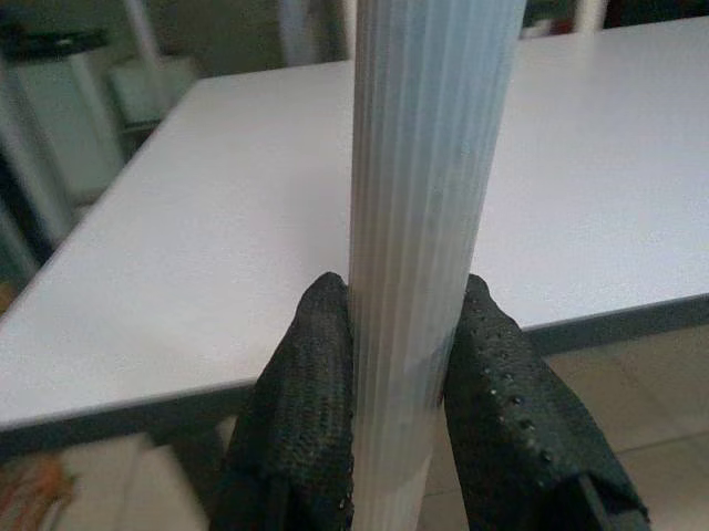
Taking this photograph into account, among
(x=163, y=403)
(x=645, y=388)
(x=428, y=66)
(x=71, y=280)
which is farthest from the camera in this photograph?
(x=645, y=388)

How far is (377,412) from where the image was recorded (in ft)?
0.284

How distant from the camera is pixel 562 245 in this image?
0.213m

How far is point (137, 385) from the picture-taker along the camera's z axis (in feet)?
0.535

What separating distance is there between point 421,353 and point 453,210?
0.026 metres

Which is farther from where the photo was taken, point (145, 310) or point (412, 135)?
point (145, 310)

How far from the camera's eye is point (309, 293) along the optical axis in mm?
88

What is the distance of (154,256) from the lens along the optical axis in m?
0.244

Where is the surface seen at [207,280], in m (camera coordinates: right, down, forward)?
(-0.072, 0.008, 0.218)

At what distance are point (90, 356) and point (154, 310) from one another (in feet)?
0.105

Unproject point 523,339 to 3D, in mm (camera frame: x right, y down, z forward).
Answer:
(27, 12, 70)

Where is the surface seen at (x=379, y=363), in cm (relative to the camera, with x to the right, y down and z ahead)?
(0.5, 1.8, 7.9)

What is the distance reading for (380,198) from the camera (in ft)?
0.215

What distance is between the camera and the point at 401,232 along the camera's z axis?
66 millimetres

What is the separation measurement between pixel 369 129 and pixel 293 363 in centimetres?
3.6

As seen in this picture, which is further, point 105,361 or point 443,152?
point 105,361

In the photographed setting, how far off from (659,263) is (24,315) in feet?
0.949

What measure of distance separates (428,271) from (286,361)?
0.026m

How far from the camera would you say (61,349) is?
184 millimetres

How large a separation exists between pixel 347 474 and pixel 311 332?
0.077ft

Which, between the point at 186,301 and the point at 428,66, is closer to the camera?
the point at 428,66

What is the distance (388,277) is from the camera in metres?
0.070

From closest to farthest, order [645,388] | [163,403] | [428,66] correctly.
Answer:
[428,66], [163,403], [645,388]
